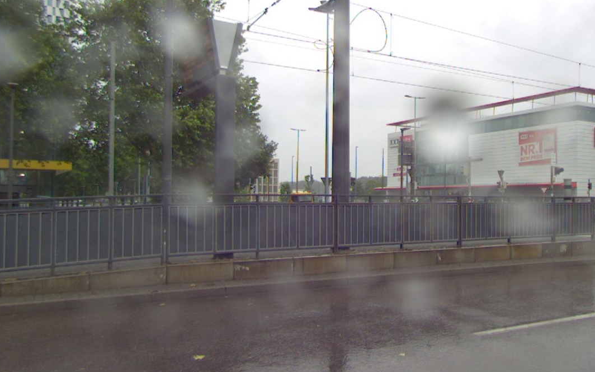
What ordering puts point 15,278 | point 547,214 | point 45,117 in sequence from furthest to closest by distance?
point 45,117 > point 547,214 > point 15,278

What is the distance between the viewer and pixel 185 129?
36.0 meters

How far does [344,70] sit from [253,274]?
12.6ft

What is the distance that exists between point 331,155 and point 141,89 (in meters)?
32.2

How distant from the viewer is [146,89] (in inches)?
1378

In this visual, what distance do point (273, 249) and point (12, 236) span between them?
142 inches

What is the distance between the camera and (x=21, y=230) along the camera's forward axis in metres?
7.09

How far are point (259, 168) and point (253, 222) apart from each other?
52017 millimetres

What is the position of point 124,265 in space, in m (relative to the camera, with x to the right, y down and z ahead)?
(-2.33, 1.03, 7.56)

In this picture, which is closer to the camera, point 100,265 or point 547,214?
point 100,265

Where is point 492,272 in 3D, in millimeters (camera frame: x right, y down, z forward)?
(3549, 1501, 9792)

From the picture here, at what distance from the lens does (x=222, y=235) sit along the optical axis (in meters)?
8.33

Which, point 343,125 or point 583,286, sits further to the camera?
point 583,286

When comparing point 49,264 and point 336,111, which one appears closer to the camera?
point 49,264

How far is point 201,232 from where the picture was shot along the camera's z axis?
813 centimetres

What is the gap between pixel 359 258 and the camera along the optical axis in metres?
9.33

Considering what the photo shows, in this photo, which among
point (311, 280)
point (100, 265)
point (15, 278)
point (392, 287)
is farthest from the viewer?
point (392, 287)

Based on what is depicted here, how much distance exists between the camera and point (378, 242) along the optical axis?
10091 mm

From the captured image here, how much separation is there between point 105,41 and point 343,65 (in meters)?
4.08

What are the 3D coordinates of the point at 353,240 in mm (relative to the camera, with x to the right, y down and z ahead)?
(961, 894, 9367)

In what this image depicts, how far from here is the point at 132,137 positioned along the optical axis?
120 ft

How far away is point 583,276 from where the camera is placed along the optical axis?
1236cm

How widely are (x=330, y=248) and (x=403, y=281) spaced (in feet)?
4.43
